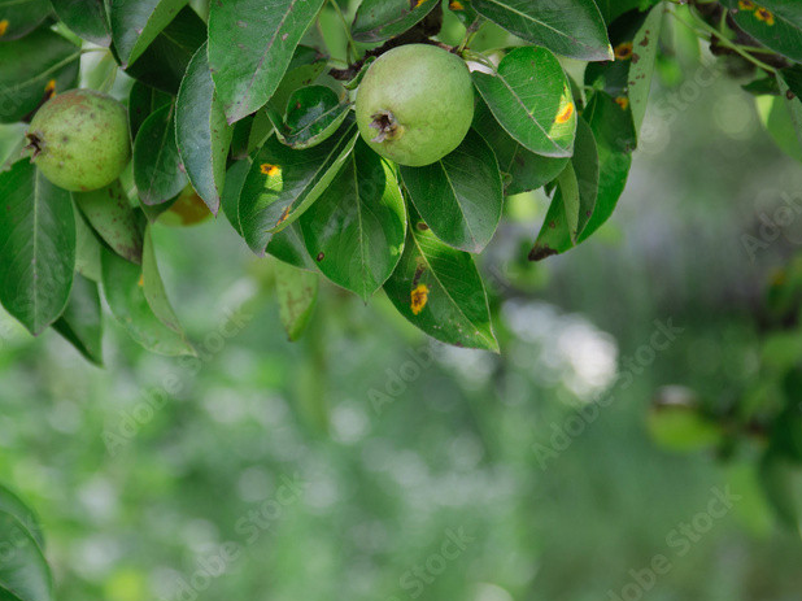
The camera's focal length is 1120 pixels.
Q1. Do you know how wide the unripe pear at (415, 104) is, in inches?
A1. Maybe 1.5 in.

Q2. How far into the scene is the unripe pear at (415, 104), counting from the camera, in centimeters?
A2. I'd estimate 34.6 cm.

